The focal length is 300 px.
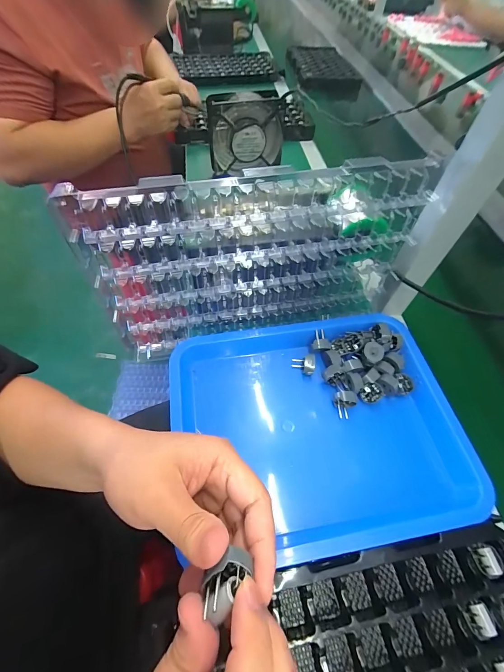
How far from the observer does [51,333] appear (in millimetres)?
1425

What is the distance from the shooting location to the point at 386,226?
0.35 m

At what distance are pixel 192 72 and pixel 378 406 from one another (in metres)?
1.21

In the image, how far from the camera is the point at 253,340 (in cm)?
42.0

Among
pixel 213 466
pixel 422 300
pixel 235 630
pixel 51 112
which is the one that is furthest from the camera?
pixel 422 300

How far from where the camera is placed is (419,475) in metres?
0.34

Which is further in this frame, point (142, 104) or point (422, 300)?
point (422, 300)

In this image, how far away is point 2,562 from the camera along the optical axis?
0.23 meters

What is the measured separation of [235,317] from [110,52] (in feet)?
2.10

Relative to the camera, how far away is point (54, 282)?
1.60 m

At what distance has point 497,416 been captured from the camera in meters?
0.68

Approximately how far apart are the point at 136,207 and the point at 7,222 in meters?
1.98

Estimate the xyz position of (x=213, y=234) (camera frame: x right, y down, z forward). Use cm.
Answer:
(-3.9, -10.4, 30.9)

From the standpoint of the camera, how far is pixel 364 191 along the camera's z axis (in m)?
0.30

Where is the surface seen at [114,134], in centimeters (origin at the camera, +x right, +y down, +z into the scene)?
(-27.1, -39.9, 59.5)

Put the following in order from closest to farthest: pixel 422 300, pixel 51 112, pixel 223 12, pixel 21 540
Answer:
pixel 21 540, pixel 51 112, pixel 422 300, pixel 223 12

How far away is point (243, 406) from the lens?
1.407 feet

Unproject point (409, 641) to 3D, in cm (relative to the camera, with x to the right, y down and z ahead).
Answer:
(14.3, 27.7, 27.4)

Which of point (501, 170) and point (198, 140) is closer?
point (501, 170)

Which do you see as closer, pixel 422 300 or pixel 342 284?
pixel 342 284

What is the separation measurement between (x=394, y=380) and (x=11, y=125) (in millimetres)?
742

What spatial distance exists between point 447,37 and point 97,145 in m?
1.95

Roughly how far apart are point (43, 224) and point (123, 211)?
5.795 ft
